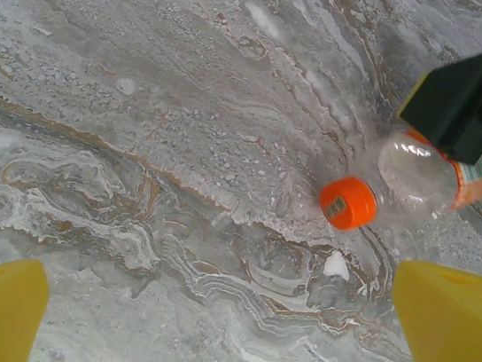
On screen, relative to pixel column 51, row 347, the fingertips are higher.
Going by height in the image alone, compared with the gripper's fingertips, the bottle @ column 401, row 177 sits higher.
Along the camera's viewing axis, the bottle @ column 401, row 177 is 23 cm out.
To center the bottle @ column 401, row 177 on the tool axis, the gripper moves 12 cm to the right and 5 cm down.
